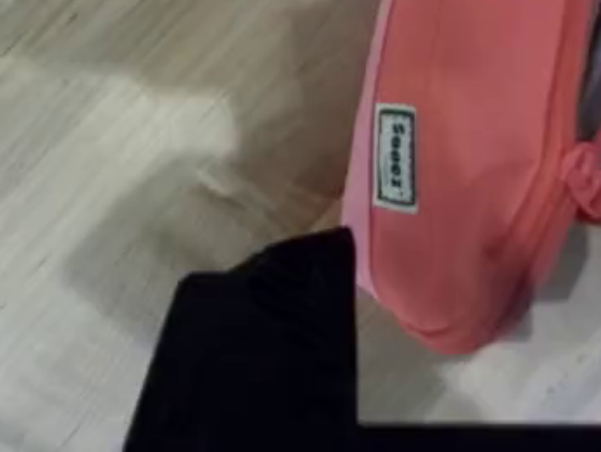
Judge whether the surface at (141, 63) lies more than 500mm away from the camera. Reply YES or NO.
NO.

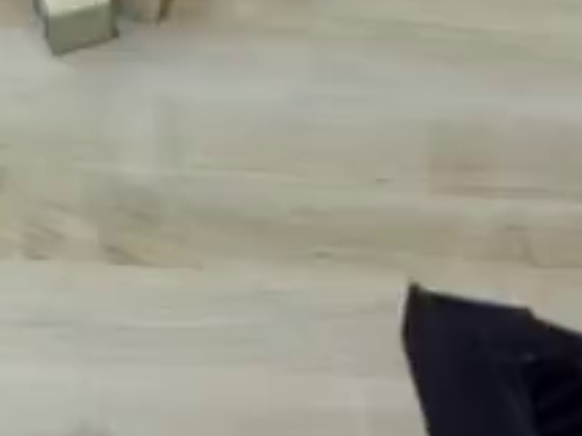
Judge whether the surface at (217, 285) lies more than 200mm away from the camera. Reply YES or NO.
YES.

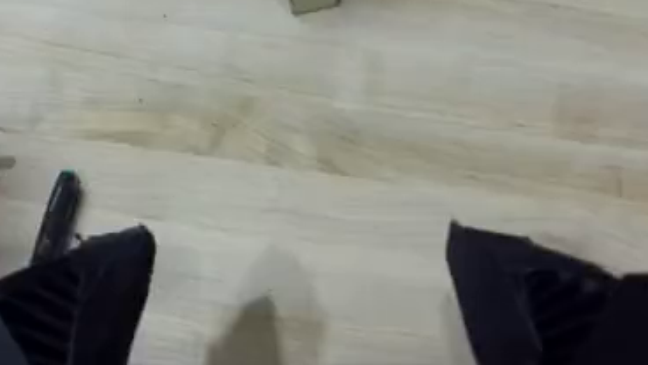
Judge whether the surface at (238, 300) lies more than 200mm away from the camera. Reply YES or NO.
YES.

